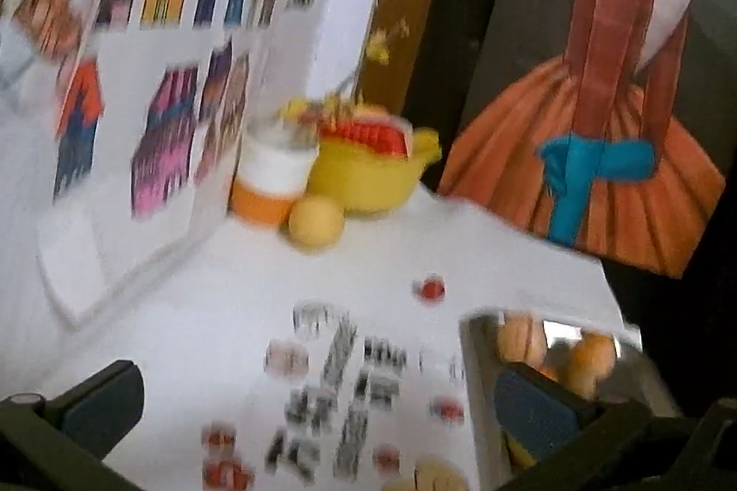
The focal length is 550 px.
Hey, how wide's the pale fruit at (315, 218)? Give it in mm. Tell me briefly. roughly 58 mm
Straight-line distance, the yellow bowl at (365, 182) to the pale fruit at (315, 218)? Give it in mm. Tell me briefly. They're about 102 mm apart.
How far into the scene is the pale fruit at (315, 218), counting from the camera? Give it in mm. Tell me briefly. Around 564 mm.
